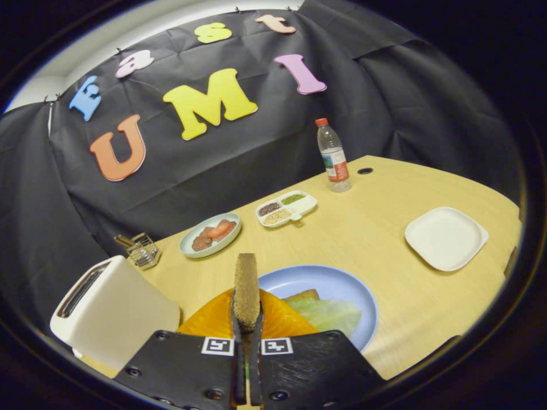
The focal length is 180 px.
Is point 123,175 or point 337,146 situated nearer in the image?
point 337,146

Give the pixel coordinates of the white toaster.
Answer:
(112, 310)

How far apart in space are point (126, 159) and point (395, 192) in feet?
3.393

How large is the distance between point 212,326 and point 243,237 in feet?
1.284

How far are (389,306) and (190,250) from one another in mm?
484

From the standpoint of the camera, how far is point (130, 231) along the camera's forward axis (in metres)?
0.698

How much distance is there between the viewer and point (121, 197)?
64.8 centimetres

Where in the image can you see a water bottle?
(333, 155)

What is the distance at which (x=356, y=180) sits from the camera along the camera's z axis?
1.819ft

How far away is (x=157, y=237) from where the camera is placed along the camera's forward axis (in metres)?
0.750

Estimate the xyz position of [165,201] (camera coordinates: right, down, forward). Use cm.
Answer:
(-47.8, -2.1, 71.7)

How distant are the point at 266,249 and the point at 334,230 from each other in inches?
5.91

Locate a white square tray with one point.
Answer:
(445, 237)

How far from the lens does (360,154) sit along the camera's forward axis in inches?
33.28

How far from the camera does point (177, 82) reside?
1.854ft

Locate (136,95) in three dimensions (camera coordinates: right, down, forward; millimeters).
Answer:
(-634, -621, 525)

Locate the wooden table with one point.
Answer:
[397,319]

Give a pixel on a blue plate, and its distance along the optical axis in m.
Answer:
[333, 282], 0.213 m

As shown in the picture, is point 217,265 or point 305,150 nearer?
point 217,265

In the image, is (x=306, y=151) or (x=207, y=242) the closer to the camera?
(x=207, y=242)

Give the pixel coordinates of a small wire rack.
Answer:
(141,249)

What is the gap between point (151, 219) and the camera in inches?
28.36

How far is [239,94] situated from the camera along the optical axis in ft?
2.150
